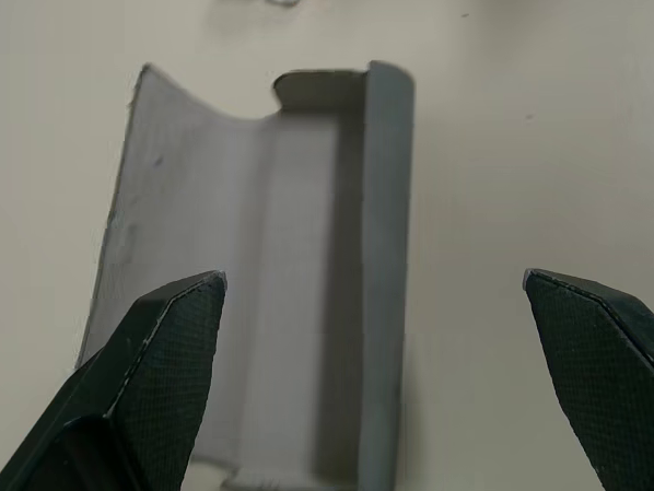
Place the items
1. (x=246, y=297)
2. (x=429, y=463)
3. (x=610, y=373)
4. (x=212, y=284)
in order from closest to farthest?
(x=610, y=373), (x=212, y=284), (x=429, y=463), (x=246, y=297)

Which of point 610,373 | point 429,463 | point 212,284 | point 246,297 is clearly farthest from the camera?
point 246,297

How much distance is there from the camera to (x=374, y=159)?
13.9cm

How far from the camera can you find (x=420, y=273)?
15.3 centimetres

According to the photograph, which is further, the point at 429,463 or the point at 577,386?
the point at 429,463

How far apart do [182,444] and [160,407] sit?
1.1 cm

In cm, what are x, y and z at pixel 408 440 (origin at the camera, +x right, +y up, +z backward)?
(2.7, -6.3, -13.8)

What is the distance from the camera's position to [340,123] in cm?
18.0

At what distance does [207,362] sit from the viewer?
0.294 feet

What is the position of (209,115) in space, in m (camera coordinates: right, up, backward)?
(-0.055, 0.061, -0.202)

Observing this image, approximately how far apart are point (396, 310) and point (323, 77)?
0.297 ft

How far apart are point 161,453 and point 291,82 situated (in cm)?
14.2

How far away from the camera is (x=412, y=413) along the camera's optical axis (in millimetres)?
140

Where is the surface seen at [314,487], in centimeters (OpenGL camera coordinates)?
(-0.4, -8.1, -14.2)

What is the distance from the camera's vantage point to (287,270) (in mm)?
168

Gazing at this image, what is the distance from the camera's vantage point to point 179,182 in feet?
0.604

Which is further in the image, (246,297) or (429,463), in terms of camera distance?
(246,297)

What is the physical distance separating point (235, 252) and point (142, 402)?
0.115 meters

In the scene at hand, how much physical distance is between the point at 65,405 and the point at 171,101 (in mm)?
157

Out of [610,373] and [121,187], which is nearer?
[610,373]

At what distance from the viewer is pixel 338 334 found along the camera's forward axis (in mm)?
156

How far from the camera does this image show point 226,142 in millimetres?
194
